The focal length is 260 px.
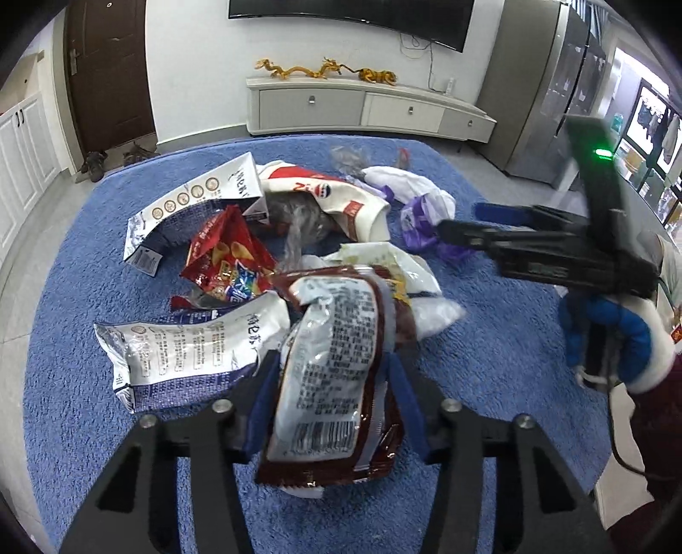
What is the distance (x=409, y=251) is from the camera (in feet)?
0.794

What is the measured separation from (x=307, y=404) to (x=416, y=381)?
40mm

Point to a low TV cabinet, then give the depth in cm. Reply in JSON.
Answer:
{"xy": [367, 107], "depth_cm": 124.8}

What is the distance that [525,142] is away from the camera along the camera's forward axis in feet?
4.452

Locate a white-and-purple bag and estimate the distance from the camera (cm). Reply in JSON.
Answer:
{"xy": [192, 350], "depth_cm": 14.9}

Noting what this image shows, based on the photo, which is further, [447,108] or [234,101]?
[447,108]

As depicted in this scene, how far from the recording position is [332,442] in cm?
9.1

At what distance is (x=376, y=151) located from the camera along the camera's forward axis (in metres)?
0.372

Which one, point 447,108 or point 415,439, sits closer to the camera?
point 415,439

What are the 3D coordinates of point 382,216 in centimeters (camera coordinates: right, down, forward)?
(3.3, -5.3, 19.1)

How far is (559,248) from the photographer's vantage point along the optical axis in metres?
0.103

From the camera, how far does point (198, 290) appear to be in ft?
0.563

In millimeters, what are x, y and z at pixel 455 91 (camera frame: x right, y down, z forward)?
(937, -1554, 1494)

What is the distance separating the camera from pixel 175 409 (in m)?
0.135

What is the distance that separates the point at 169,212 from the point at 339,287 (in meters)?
0.172

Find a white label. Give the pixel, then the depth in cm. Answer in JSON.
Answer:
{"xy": [333, 375], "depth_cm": 9.2}

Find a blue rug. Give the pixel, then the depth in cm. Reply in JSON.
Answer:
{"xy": [490, 375], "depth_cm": 17.6}

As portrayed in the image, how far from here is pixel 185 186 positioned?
18.1cm

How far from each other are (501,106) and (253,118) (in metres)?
1.839

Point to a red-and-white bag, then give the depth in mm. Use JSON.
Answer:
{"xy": [341, 200], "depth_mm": 195}

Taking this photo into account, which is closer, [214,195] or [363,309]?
[363,309]

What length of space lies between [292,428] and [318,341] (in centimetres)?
3.4

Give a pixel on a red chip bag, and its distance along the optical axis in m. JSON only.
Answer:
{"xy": [230, 260], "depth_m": 0.167}
